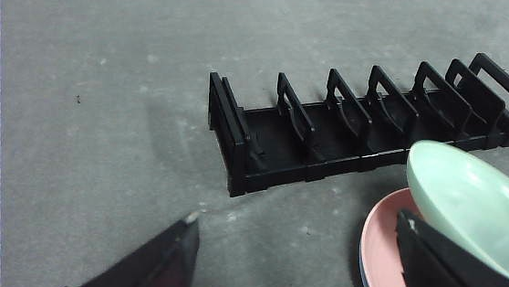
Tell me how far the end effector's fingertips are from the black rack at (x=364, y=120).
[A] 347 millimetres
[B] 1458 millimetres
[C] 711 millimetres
A
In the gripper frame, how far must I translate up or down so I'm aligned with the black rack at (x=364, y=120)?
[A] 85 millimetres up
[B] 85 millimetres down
B
